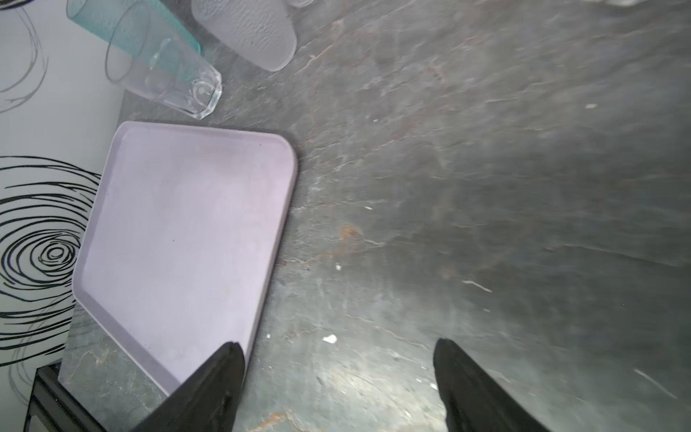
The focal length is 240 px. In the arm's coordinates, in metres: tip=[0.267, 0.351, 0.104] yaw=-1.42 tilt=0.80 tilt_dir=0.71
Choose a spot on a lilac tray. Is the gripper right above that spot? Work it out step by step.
Lilac tray: pixel (174, 267)
Going straight down, the gripper lands at: (396, 310)
Offset right in the picture ~ -0.272 m
Offset up in the picture ~ 0.028 m
Picture right, in the arm's axes = (cos(yaw), sin(yaw)) = (cos(-1.42), sin(-1.42)) = (0.150, -0.989)
Picture up, in the arm's axes = (-sin(yaw), cos(yaw)) = (0.989, 0.150)
Move = offset right * picture right + offset up * picture up = -0.272 * (0.150, -0.989) + 0.028 * (0.989, 0.150) = (-0.013, 0.273) m
Goal = tip + move = (0.267, 0.351) + (-0.013, 0.273) = (0.254, 0.624) m
Length of the move = sqrt((-0.013)**2 + 0.273**2) = 0.273 m
Lined up (within 0.02 m)? 0.273 >= 0.02, so no
